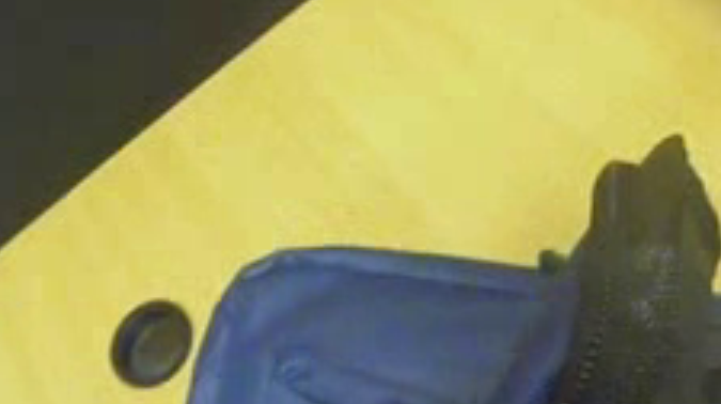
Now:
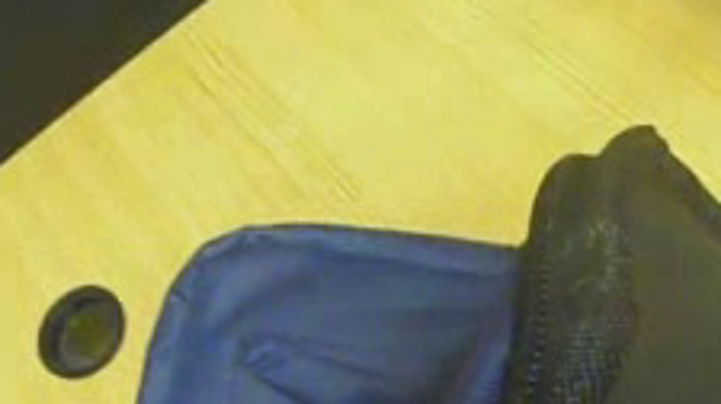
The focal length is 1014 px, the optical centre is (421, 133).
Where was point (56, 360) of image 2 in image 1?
[127, 369]
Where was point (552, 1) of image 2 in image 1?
[607, 29]
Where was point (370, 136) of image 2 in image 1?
[428, 159]
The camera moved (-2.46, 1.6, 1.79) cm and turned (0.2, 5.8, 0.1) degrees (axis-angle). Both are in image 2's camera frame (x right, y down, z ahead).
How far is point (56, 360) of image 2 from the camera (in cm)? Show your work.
Same point in image 1: (127, 369)
Lens distortion: too large to triangulate
Depth ≈ 50.6 cm
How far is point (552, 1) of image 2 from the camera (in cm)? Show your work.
Same point in image 1: (607, 29)
Lens distortion: too large to triangulate
Depth ≈ 54.5 cm
